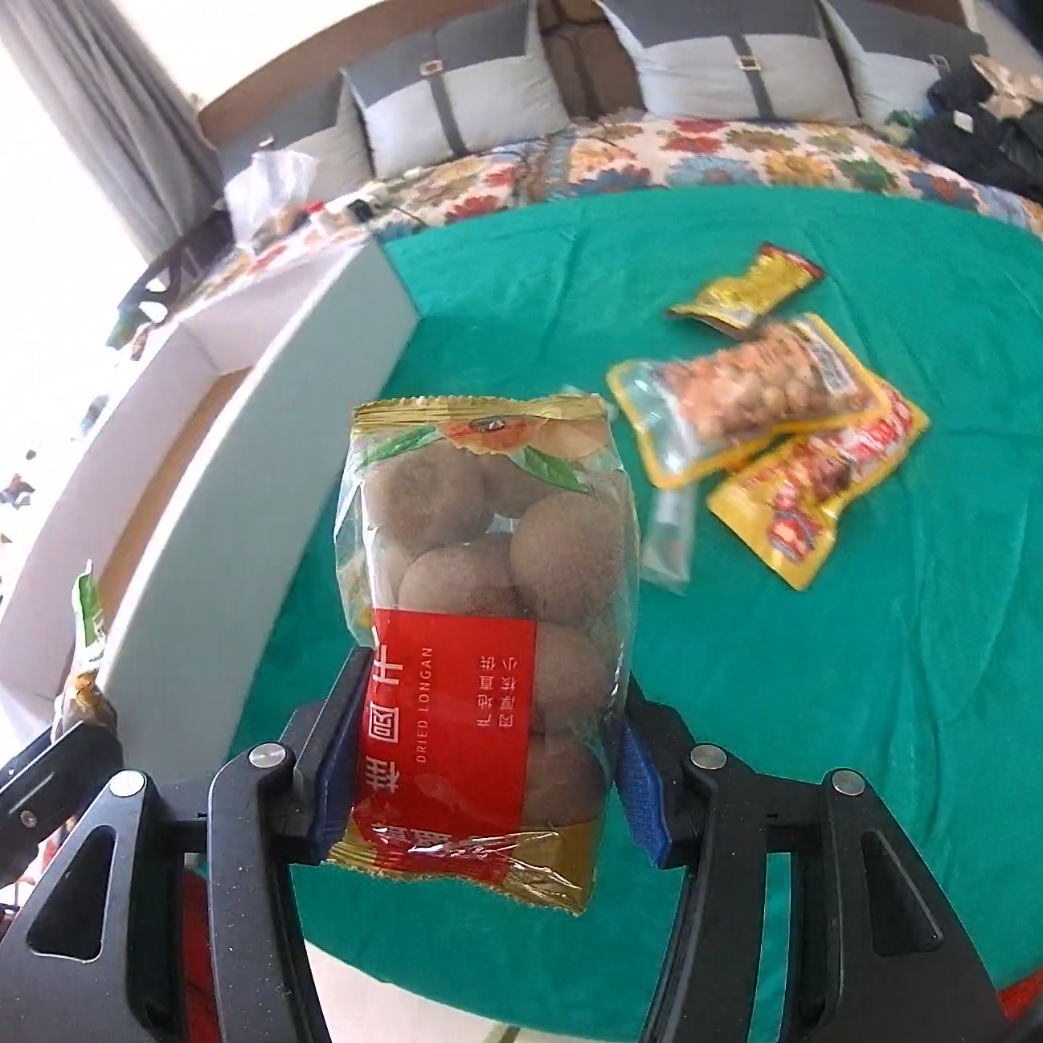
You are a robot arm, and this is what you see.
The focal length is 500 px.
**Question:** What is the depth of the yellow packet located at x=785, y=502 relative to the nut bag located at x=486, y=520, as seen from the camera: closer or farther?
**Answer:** farther

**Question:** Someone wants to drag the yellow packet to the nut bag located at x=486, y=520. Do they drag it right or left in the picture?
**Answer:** left

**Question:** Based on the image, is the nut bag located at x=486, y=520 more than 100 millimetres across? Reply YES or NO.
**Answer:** NO

